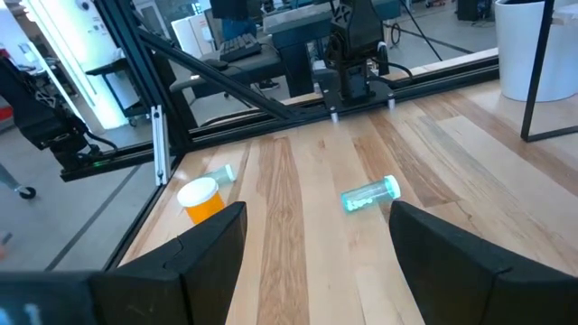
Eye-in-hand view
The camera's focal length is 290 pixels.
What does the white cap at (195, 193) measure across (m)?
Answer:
0.044
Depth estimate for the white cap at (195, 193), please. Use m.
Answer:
0.323
